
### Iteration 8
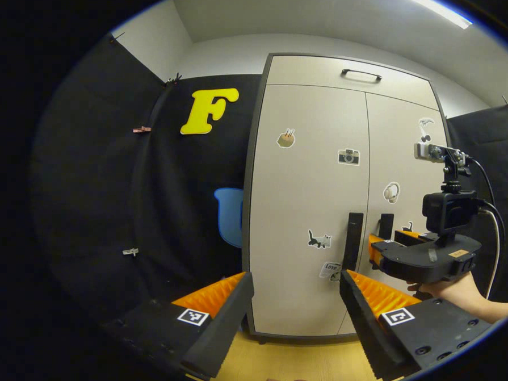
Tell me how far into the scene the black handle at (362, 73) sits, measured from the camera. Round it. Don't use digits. Thirteen inches
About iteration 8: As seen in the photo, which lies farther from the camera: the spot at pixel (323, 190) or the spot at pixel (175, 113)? The spot at pixel (175, 113)

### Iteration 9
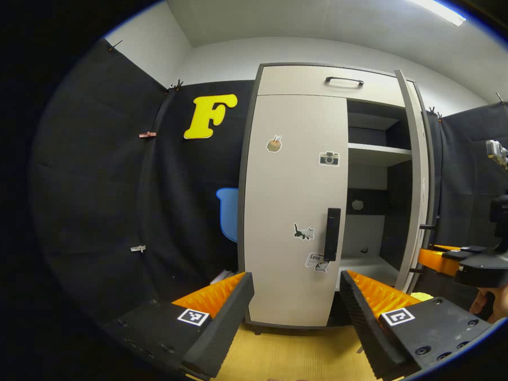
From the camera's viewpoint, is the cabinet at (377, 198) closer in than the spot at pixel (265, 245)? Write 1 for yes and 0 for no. 0
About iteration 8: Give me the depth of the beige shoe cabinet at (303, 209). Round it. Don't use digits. Fourteen inches
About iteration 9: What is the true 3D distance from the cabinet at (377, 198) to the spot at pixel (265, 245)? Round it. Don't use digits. Twenty-one inches
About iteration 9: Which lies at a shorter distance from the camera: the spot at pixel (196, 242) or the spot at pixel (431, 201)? The spot at pixel (431, 201)
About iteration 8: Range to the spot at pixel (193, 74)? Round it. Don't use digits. Thirty-six inches
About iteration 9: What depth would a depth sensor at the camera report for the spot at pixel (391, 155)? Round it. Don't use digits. Seventeen inches
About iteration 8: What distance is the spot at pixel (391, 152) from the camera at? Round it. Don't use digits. Twelve inches
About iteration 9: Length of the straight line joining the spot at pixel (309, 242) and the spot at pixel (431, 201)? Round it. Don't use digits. Fourteen inches
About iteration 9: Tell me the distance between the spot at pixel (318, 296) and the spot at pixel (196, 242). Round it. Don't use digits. Twenty-eight inches
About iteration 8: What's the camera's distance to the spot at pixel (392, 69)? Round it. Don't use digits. Twelve inches
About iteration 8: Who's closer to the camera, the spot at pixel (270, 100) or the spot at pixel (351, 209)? The spot at pixel (351, 209)
